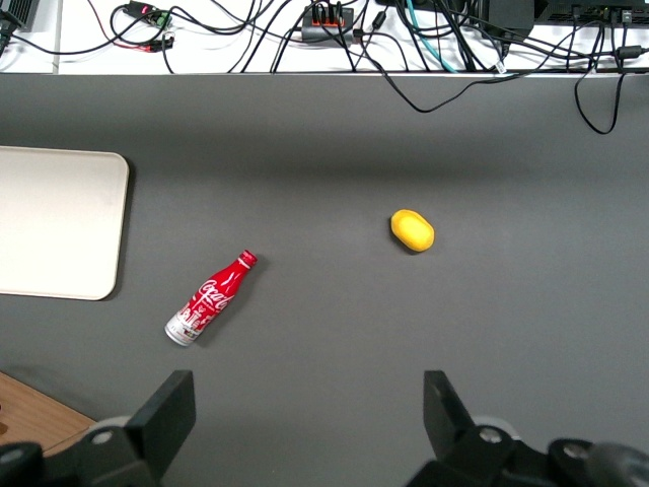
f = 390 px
I want to know how far the spot at pixel [382, 279] is from the camera. Give it in cm.
69.2cm
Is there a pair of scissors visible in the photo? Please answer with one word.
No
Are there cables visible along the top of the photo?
Yes, there are many.
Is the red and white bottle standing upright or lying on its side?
Lying on its side
How much farther than the spot at [25, 405] is the spot at pixel [151, 40] from the camera, in cm?
10.8cm
